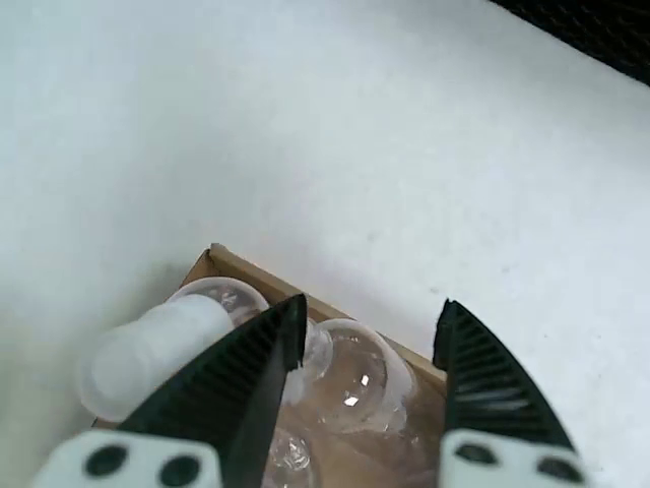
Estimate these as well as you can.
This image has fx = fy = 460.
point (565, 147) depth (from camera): 299 millimetres
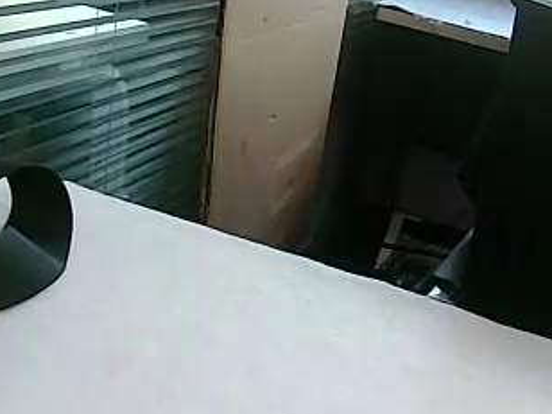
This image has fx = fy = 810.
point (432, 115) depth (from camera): 1985 millimetres
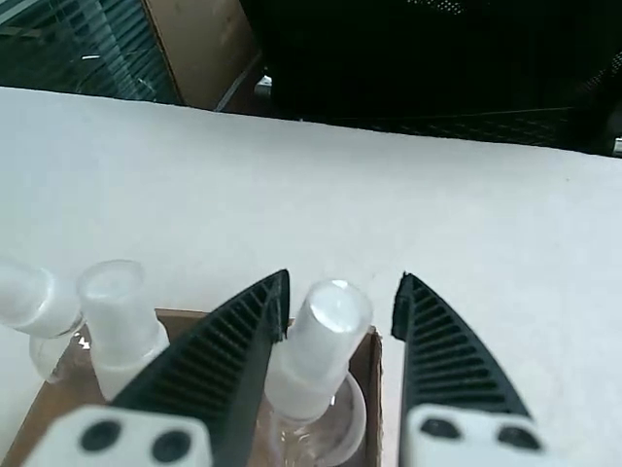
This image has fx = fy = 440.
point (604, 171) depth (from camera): 391 millimetres
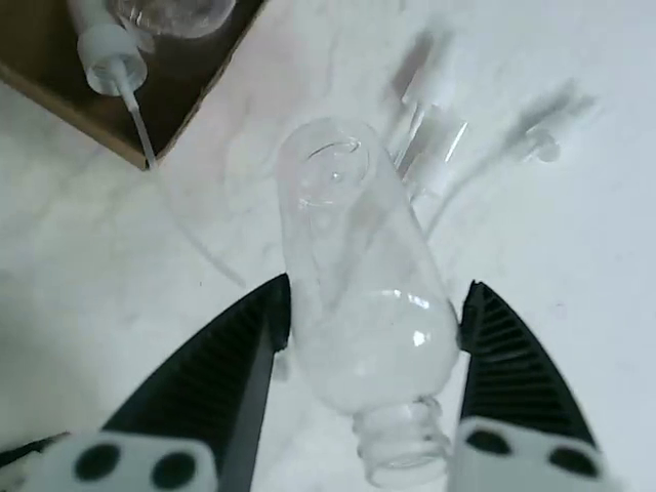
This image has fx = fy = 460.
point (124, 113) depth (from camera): 233 millimetres
